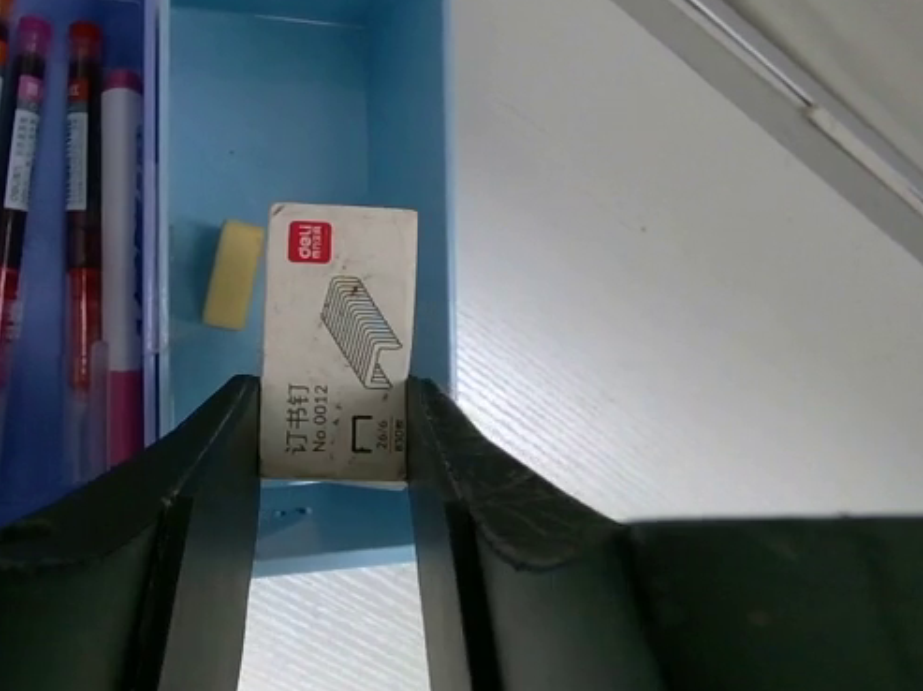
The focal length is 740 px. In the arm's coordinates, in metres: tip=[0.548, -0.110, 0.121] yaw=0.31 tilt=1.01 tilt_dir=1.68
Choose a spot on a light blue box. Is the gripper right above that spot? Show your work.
Light blue box: at (279, 19)
Where the gripper would land: (334, 391)
Offset right in the image ~ 0.006 m, after correcting for the viewing angle (in raw pixels, the point is left of the landing spot)
Offset up in the image ~ 0.123 m
Image right, in the arm's axes = (cos(yaw), sin(yaw)) = (cos(0.31), sin(0.31)) = (0.952, 0.305)
Image up, in the arm's axes = (-sin(yaw), cos(yaw)) = (-0.305, 0.952)
Move = offset right * image right + offset up * image up = 0.006 * (0.952, 0.305) + 0.123 * (-0.305, 0.952) = (-0.032, 0.119) m
Target = tip + move = (0.548, -0.110) + (-0.032, 0.119) = (0.516, 0.009) m
Distance to move = sqrt((-0.032)**2 + 0.119**2) = 0.123 m
Lined up (within 0.02 m)? 0.123 >= 0.02, so no
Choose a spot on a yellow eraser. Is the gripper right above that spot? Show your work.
Yellow eraser: at (238, 253)
Where the gripper would land: (334, 391)
Offset right in the image ~ -0.009 m
Offset up in the image ~ 0.040 m
Image right, in the arm's axes = (cos(yaw), sin(yaw)) = (cos(0.31), sin(0.31)) = (0.952, 0.305)
Image up, in the arm's axes = (-sin(yaw), cos(yaw)) = (-0.305, 0.952)
Move = offset right * image right + offset up * image up = -0.009 * (0.952, 0.305) + 0.040 * (-0.305, 0.952) = (-0.021, 0.035) m
Target = tip + move = (0.548, -0.110) + (-0.021, 0.035) = (0.527, -0.075) m
Distance to move = sqrt((-0.021)**2 + 0.035**2) = 0.041 m
Lined up (within 0.02 m)? 0.041 >= 0.02, so no
